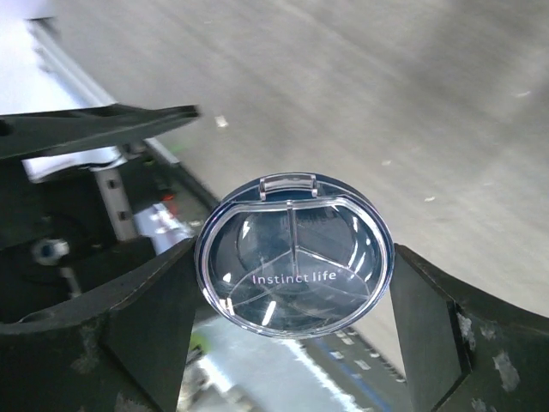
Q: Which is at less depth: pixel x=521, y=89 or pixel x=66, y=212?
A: pixel x=521, y=89
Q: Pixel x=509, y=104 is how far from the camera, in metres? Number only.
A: 0.164
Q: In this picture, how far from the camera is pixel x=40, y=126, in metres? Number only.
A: 0.172
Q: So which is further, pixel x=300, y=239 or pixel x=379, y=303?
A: pixel x=379, y=303
